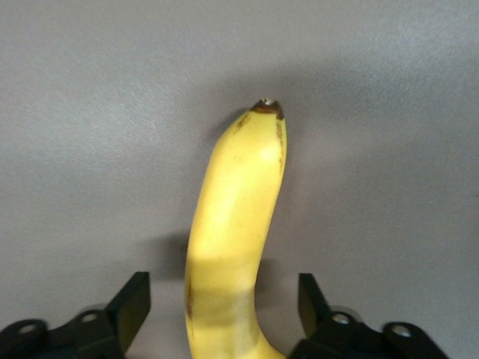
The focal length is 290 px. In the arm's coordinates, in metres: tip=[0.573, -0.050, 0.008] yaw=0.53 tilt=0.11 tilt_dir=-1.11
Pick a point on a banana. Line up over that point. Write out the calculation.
Banana: pixel (243, 177)
Going straight down, the gripper lands at: (223, 292)
Gap right in the picture ~ 0.014 m
Gap up in the picture ~ 0.071 m
Picture right, in the arm's axes = (cos(yaw), sin(yaw)) = (cos(0.53), sin(0.53)) = (0.863, 0.506)
Picture up, in the arm's axes = (-sin(yaw), cos(yaw)) = (-0.506, 0.863)
Move = gap right * picture right + gap up * picture up = 0.014 * (0.863, 0.506) + 0.071 * (-0.506, 0.863) = (-0.024, 0.068) m
Goal = tip + move = (0.573, -0.050) + (-0.024, 0.068) = (0.549, 0.018) m
Distance to move = sqrt((-0.024)**2 + 0.068**2) = 0.072 m
Lined up before moving (within 0.02 m)? 0.072 >= 0.02, so no
